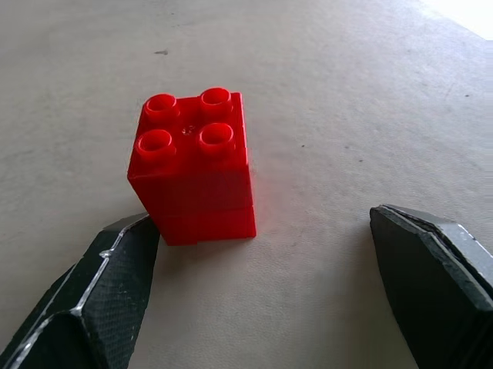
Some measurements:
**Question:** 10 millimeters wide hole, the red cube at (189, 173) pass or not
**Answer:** nope

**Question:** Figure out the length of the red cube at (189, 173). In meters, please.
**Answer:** approximately 0.046 meters

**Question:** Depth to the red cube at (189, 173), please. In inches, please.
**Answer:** approximately 3.1 inches

